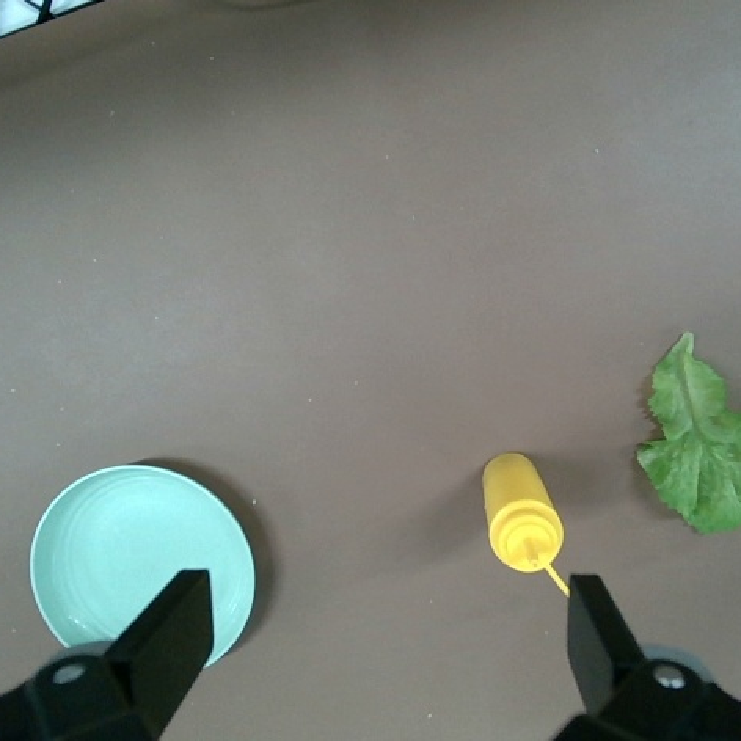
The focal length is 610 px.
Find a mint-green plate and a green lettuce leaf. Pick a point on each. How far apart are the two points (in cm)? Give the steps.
Mint-green plate: at (129, 525), depth ≈ 53.6 cm
Green lettuce leaf: at (719, 462), depth ≈ 51.1 cm
Offset in the image plane ≈ 51.6 cm
Depth offset = 53.6 - 51.1 = 2.5 cm
Straight-line distance = √(offset in the image plane² + depth offset²) = √(51.6² + 2.5²) = 51.7 cm
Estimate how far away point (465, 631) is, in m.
0.546
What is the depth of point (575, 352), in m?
0.514
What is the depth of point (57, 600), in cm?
53.6
